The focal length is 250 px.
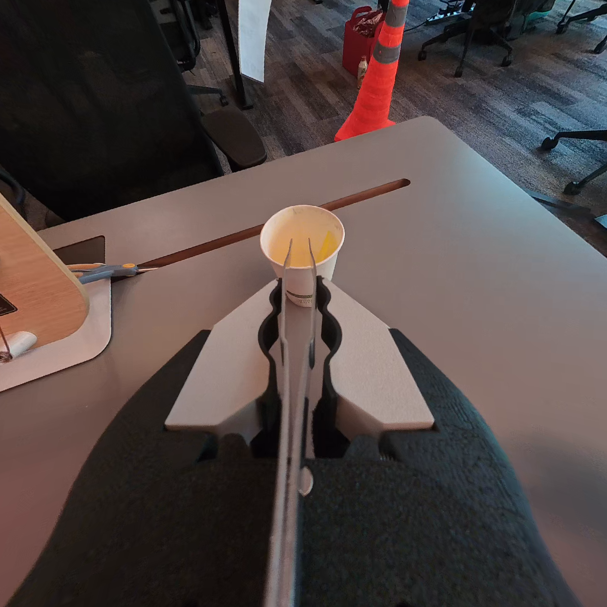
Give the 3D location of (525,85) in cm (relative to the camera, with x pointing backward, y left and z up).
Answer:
(-181.3, -157.9, 155.2)

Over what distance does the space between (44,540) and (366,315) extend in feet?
1.295

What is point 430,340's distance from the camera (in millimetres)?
320

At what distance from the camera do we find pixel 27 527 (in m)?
0.259

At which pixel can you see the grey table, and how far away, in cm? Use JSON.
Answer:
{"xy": [460, 295], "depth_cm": 34.5}

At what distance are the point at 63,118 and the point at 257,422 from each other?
866 millimetres

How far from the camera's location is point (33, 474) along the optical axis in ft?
0.922

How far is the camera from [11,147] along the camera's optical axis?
574 mm

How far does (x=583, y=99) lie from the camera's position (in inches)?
66.06

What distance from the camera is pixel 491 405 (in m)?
0.280

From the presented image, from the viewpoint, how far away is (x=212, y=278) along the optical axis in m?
0.388

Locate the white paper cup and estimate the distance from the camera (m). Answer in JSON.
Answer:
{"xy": [302, 243], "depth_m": 0.307}

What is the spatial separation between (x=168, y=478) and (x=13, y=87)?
884mm

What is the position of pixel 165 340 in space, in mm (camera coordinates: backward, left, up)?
(-346, 187, -50)

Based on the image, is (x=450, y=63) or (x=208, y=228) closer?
(x=208, y=228)

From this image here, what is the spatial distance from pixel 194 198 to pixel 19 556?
1.654 feet

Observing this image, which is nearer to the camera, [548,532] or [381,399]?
[381,399]

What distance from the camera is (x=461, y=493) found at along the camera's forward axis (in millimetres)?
51
